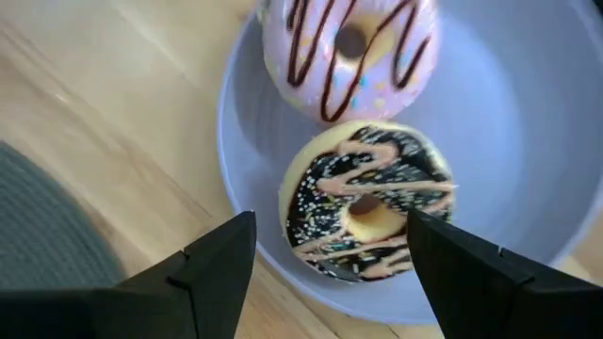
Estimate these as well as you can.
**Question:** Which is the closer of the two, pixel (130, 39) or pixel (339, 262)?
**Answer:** Pixel (339, 262).

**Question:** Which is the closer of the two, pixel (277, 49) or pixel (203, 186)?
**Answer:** Pixel (277, 49).

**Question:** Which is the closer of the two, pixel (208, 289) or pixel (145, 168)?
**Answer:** Pixel (208, 289).

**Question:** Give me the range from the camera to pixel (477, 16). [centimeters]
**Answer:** 16.4cm.

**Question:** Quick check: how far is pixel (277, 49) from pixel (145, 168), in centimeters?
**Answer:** 10.5cm.

